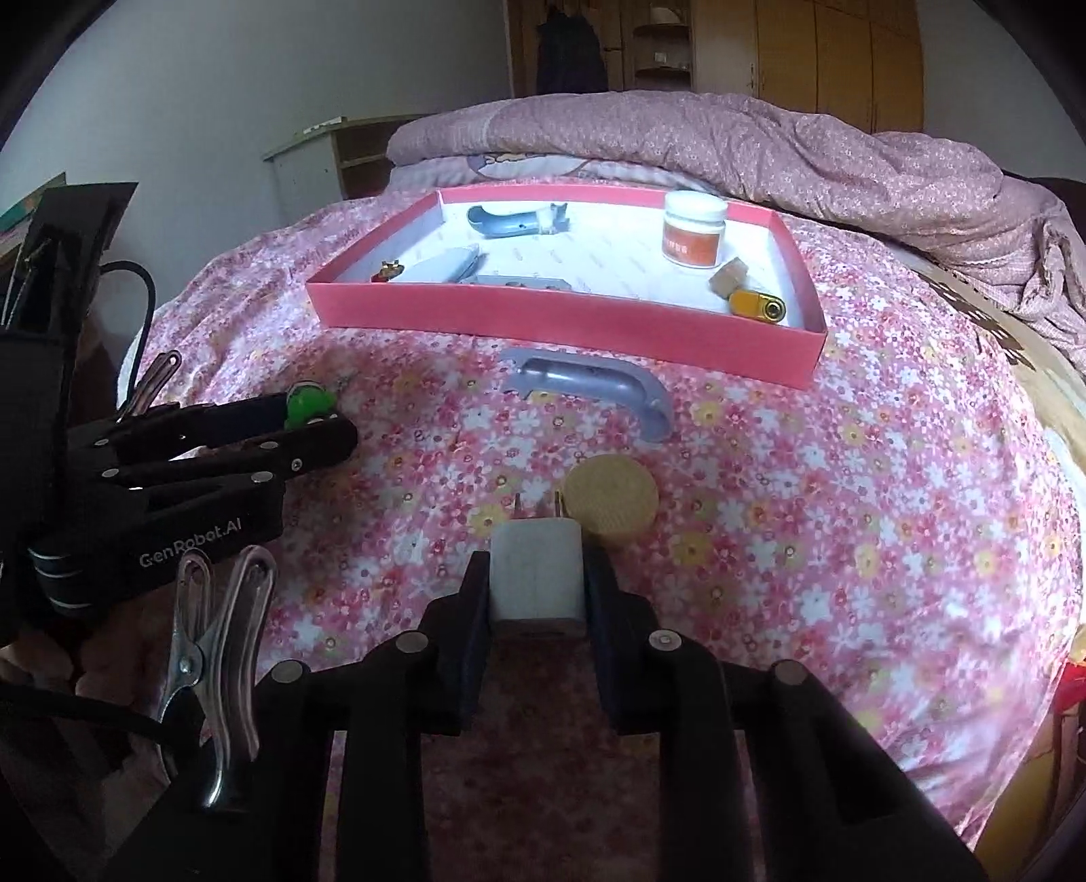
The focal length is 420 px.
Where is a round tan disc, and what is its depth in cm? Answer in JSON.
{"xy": [611, 503], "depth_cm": 13.1}
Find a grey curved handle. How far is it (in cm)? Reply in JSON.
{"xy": [598, 391], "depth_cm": 17.0}
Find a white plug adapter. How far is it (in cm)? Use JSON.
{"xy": [537, 577], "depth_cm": 10.3}
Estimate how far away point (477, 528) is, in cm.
13.9
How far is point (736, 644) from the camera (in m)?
0.106
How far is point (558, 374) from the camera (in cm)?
17.6
